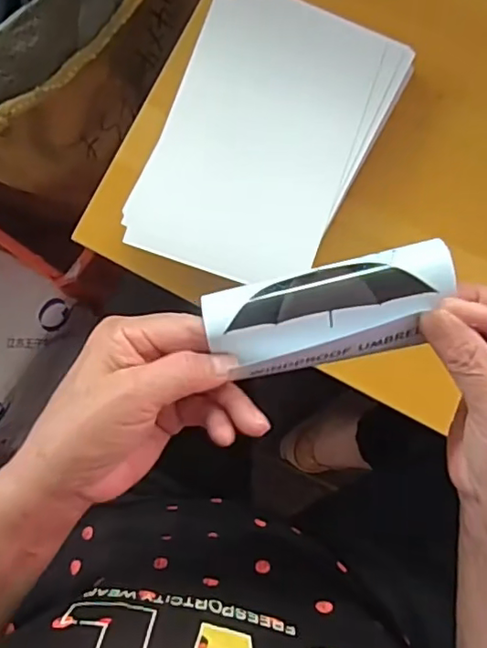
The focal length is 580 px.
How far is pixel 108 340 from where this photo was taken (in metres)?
0.279

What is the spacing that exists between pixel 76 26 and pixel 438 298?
1.258ft

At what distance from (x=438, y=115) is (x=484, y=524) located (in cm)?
26.7

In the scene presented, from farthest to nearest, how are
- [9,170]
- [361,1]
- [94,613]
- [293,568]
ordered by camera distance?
1. [9,170]
2. [361,1]
3. [293,568]
4. [94,613]

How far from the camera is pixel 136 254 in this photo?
0.395 metres

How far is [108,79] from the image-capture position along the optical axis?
536 millimetres

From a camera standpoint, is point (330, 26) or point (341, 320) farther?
point (330, 26)

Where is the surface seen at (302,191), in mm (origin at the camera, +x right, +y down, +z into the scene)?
(37, -87, 379)

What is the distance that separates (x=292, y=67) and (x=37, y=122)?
1.049 ft

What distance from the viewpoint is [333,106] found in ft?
1.251

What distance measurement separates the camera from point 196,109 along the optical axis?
14.83 inches

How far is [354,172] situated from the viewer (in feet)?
1.246

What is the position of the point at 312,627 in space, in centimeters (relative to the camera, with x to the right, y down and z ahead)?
(3.3, 15.1, 29.5)

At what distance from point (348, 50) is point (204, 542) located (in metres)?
0.343

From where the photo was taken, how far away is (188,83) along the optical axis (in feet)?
1.240

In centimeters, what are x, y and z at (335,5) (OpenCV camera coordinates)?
(6.3, -22.5, 41.2)

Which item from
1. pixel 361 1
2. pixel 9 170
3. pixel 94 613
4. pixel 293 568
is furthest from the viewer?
pixel 9 170

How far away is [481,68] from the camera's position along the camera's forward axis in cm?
40.8

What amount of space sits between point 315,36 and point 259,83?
0.161 feet

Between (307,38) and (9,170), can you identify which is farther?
(9,170)

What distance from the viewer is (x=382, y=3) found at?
1.359 ft

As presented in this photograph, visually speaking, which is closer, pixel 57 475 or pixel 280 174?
pixel 57 475

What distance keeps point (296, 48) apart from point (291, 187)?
94mm
